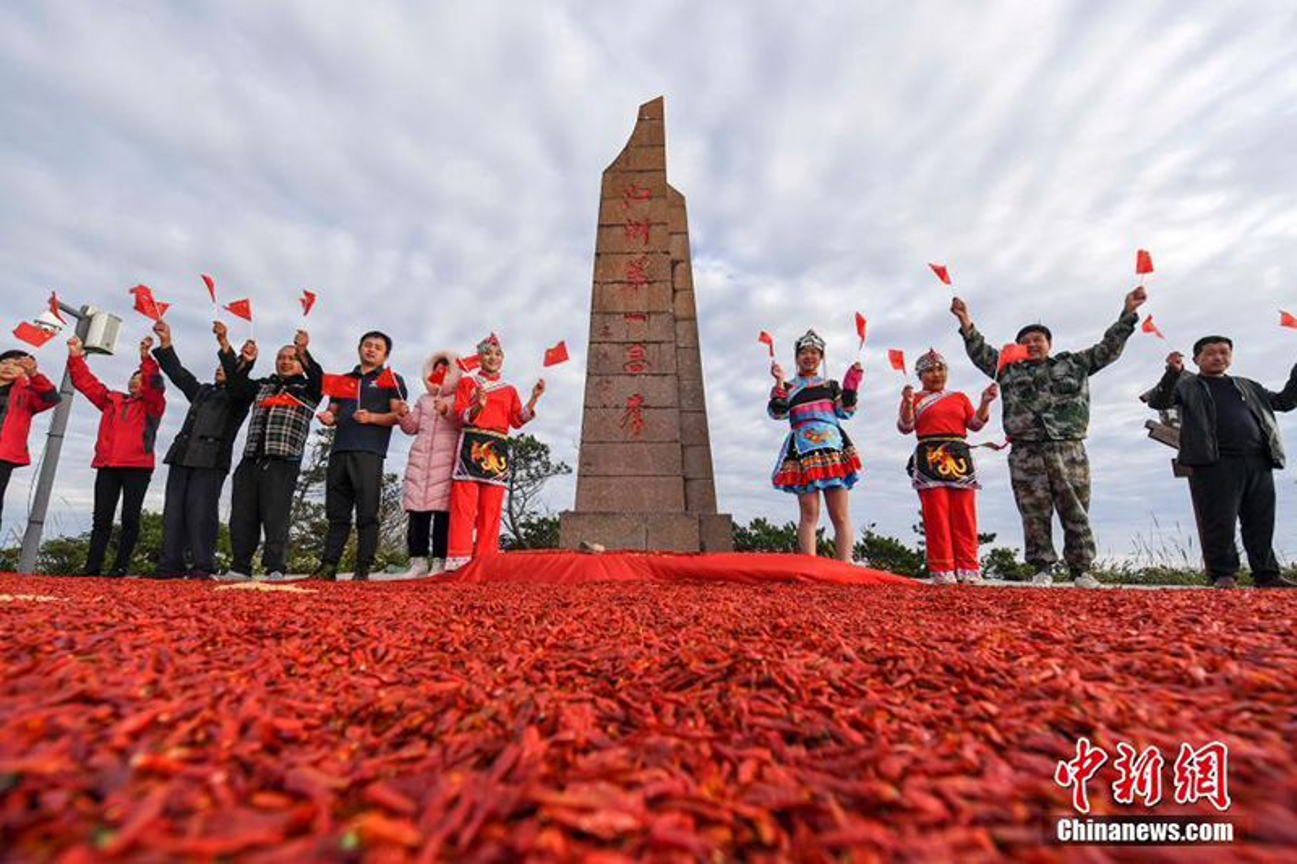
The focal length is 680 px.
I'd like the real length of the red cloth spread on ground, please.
3.05 m.
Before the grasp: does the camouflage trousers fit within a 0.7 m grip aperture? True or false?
True.
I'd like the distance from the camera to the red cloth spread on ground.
4.42 m.
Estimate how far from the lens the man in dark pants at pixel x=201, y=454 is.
4.86 m.
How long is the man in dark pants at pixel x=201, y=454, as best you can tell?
1.86 m.
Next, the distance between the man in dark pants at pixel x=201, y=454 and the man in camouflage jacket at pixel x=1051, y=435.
5.85 m.
